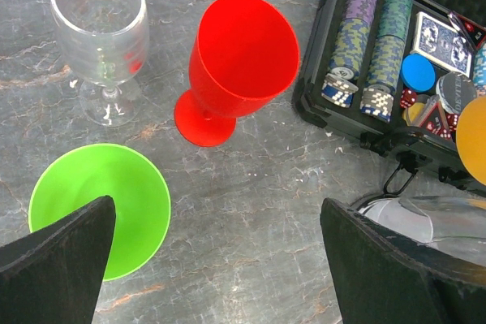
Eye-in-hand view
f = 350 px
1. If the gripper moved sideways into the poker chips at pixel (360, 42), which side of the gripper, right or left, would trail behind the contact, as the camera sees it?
Left.
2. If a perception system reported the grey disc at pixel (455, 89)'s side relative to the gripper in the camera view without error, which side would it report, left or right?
Right.
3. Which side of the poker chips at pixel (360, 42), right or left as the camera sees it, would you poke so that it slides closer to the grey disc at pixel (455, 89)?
Left.
